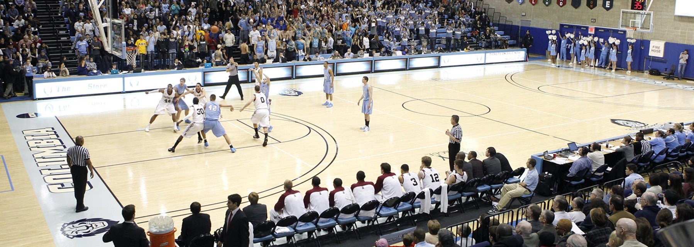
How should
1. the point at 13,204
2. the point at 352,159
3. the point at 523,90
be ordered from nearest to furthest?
the point at 13,204 → the point at 352,159 → the point at 523,90

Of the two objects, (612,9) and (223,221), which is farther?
(612,9)

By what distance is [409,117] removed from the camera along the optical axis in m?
20.6

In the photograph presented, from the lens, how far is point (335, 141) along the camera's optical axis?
17.4 meters

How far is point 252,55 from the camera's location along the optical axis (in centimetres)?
2931

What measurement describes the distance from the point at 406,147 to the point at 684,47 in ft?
71.9

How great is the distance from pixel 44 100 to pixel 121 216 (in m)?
12.9

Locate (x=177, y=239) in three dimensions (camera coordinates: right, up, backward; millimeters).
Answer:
(-2515, -1729, -8961)

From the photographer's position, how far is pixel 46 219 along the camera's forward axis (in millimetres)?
11281

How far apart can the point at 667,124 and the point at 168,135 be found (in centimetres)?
1401

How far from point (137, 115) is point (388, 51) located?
15.2m

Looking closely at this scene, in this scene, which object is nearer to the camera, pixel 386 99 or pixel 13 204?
pixel 13 204

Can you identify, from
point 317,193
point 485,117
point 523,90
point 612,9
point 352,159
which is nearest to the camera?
point 317,193

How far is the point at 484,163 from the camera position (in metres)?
12.3

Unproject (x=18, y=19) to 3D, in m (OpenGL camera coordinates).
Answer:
(-14.15, 4.48, -26.00)

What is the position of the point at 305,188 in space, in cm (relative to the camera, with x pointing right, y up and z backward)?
(-93, -145, -1335)

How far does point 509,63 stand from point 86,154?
2858 centimetres

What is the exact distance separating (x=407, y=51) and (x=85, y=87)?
16548mm

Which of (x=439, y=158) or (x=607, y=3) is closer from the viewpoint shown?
(x=439, y=158)

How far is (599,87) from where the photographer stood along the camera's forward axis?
1084 inches

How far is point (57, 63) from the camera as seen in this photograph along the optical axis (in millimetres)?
26359

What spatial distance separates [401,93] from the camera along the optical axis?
2511cm

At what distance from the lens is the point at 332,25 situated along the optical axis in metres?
32.8
